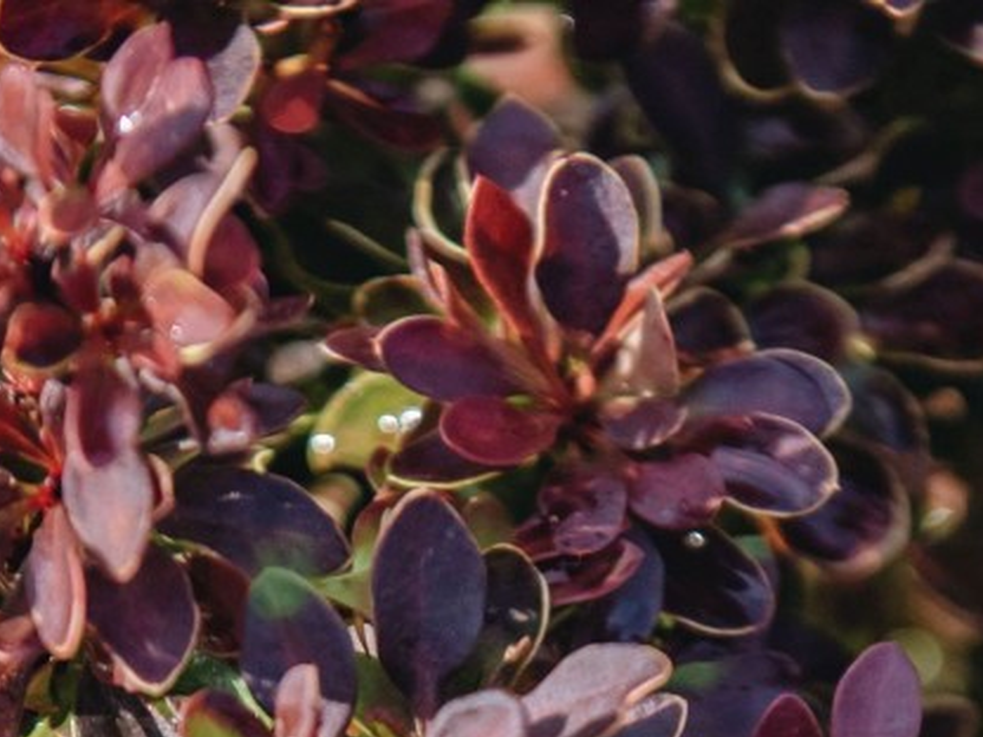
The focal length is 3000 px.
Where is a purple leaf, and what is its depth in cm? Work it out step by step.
Location: (107, 468)
Endpoints: (95, 357), (119, 579)
Apparent size = sqrt((119 - 95)^2 + (579 - 357)^2) = 223 px
Real size ≈ 2.0 cm
Distance from the camera = focal length * real size / apparent size = 3000 * 2.0 / 223 = 26.9 cm
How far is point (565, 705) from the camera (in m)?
0.271
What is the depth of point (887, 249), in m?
0.343
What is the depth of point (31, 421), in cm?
28.7
